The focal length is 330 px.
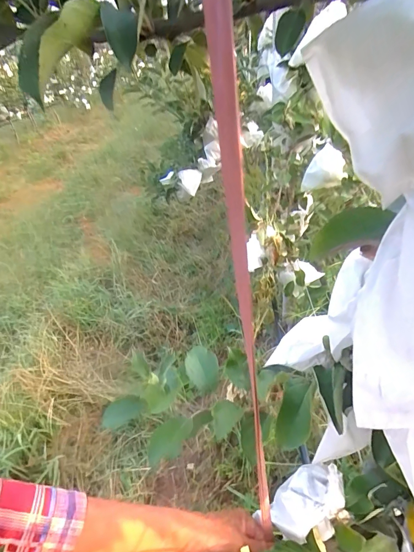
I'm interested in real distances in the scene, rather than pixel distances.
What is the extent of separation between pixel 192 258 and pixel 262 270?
1.134 m

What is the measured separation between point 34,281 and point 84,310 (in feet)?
1.300

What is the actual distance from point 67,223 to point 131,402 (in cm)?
237.3

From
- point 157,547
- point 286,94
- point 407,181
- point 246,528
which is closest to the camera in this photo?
point 407,181

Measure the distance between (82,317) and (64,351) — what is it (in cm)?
18.4

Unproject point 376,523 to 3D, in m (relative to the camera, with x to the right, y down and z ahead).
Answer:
(0.170, 0.248, 0.333)

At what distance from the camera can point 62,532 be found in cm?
29.9

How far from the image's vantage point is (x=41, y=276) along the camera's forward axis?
1910 mm

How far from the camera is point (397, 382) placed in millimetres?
173

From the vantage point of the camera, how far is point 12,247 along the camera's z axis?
2241mm

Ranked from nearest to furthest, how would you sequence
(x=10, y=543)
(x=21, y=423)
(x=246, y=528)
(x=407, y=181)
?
1. (x=407, y=181)
2. (x=10, y=543)
3. (x=246, y=528)
4. (x=21, y=423)

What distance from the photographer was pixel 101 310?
161.8 cm

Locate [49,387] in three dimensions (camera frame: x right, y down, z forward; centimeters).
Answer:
(-59.9, 42.5, 126.6)

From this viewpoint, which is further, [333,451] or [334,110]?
[333,451]

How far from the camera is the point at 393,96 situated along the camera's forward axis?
0.187 m

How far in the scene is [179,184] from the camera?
1731mm

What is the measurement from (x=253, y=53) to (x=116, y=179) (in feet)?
4.718

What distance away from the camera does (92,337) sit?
1.582 metres

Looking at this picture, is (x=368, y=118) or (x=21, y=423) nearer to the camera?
(x=368, y=118)

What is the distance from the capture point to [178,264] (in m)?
2.102

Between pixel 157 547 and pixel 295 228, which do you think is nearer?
pixel 157 547

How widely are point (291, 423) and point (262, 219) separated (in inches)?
27.24

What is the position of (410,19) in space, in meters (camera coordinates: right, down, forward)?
(0.099, -0.125, 0.162)
